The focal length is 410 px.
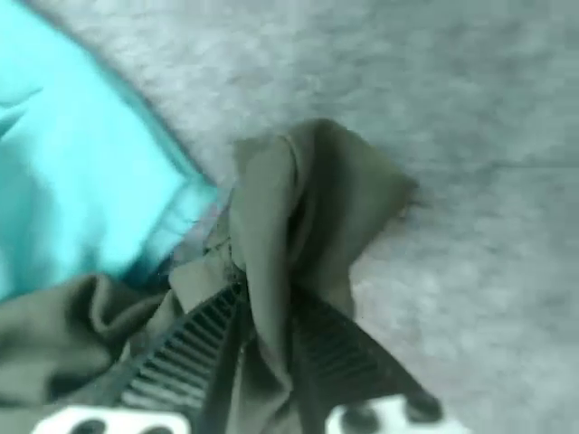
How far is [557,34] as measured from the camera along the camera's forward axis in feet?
0.349

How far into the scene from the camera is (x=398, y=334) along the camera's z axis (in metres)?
0.139

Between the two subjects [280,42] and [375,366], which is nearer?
[375,366]

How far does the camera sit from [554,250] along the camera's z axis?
12.6cm

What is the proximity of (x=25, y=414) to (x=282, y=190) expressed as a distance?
0.079 m

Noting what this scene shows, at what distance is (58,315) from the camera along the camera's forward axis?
0.362 ft

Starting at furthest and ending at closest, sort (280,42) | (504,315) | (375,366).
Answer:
(504,315), (280,42), (375,366)

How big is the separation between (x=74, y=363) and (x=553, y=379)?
0.152 m

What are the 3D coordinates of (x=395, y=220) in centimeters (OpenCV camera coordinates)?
(3.3, 0.1, 12.4)

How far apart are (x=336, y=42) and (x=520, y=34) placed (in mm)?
48

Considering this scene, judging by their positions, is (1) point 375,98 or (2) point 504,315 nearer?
(1) point 375,98

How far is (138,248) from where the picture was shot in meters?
0.121

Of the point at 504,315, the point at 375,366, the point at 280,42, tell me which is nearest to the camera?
the point at 375,366

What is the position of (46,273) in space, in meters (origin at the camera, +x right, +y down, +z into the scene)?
(-0.066, 0.015, 0.111)

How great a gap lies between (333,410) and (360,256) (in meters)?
0.056

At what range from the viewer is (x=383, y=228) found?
122mm

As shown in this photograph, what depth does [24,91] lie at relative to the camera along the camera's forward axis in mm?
114

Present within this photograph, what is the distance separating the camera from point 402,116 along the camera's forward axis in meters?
0.115

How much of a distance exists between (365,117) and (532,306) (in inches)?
3.24

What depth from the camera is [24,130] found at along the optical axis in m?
0.112

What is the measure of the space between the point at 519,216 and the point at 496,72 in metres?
0.043

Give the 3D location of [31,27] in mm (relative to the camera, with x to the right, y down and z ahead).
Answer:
(-71, -52, 112)
